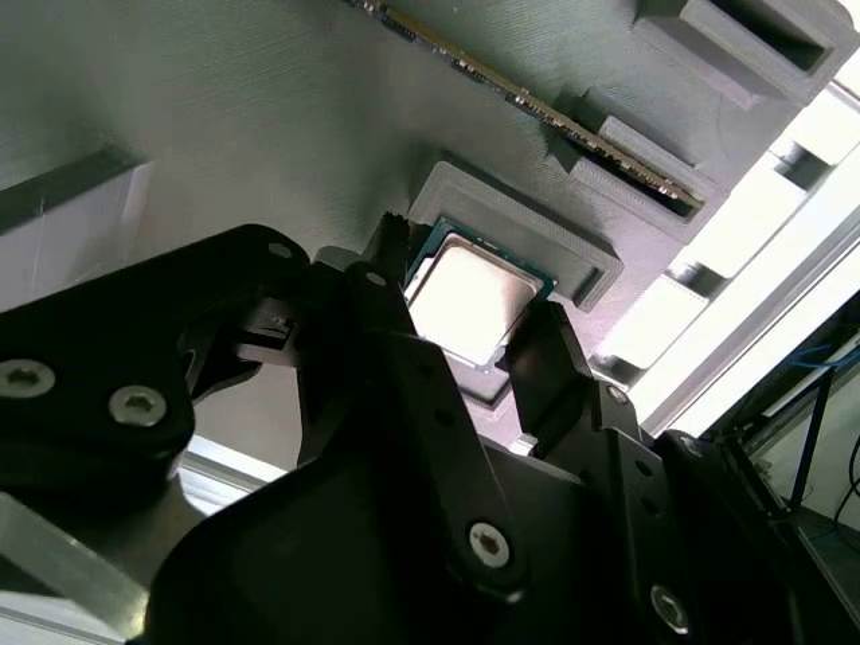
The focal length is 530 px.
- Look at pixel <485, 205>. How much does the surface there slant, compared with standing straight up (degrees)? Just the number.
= 83
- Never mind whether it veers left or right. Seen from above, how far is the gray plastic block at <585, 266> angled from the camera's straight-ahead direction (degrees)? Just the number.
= 63
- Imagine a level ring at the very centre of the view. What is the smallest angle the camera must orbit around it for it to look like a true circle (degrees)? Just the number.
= 34
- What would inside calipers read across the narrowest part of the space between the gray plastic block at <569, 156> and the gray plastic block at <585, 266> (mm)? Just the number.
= 11
